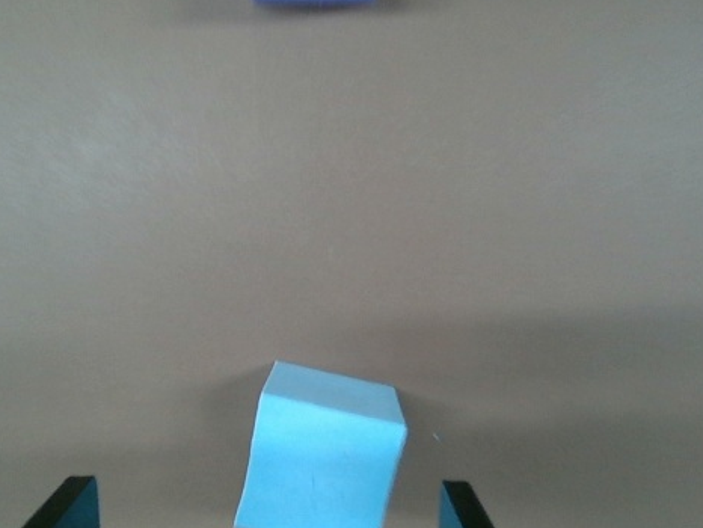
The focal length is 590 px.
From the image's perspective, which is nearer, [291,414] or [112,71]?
[291,414]

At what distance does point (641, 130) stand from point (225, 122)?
0.203 metres

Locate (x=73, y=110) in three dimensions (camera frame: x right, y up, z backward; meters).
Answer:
(-0.138, 0.076, -0.283)

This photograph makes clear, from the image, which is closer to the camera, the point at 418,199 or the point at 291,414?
the point at 291,414

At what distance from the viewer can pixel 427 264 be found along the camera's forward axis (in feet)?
0.964

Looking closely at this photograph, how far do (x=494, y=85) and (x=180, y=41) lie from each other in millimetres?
154

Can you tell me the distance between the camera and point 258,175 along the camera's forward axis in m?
0.288

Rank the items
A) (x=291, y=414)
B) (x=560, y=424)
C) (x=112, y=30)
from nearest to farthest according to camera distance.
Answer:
(x=291, y=414) → (x=112, y=30) → (x=560, y=424)

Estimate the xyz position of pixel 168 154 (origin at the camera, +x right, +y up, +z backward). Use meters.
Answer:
(-0.091, 0.054, -0.286)

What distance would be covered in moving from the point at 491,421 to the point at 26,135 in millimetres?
276

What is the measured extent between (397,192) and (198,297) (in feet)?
0.370

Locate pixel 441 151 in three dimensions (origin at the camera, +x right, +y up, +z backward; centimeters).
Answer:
(4.3, 5.5, -29.1)

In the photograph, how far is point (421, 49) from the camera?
287 millimetres

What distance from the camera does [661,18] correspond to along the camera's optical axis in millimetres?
290

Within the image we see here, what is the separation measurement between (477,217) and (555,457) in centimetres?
13.0

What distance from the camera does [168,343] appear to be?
0.292 metres

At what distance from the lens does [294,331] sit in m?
0.294

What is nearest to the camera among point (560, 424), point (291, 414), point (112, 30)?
point (291, 414)

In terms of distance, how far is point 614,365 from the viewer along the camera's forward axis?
0.985 ft

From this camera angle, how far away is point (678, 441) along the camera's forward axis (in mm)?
304

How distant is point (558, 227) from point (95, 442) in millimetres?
261

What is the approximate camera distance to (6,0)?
27.8 centimetres

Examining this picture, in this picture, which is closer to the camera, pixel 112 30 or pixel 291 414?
pixel 291 414
